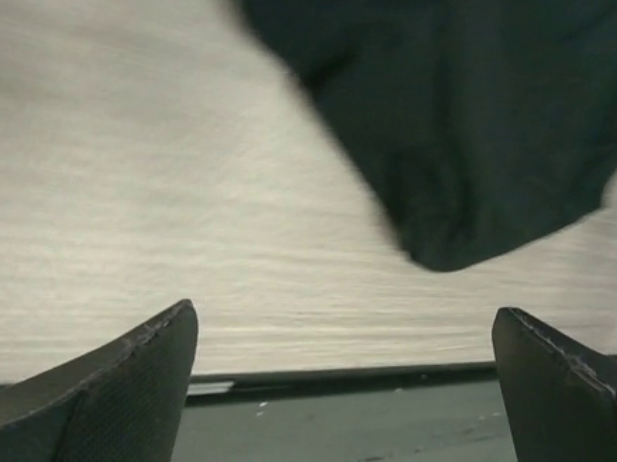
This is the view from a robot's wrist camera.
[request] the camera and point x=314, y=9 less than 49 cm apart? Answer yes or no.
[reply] Yes
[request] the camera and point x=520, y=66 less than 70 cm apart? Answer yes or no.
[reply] Yes
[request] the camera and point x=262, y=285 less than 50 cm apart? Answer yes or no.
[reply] Yes
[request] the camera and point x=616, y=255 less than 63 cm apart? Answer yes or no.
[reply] Yes
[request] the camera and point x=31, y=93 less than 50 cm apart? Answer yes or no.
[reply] Yes
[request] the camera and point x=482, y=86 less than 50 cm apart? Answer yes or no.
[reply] Yes
